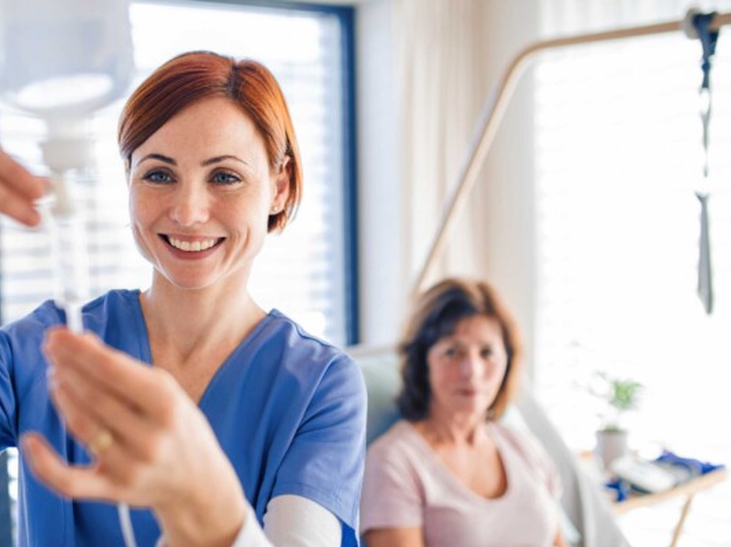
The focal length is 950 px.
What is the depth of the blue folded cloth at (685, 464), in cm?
256.6
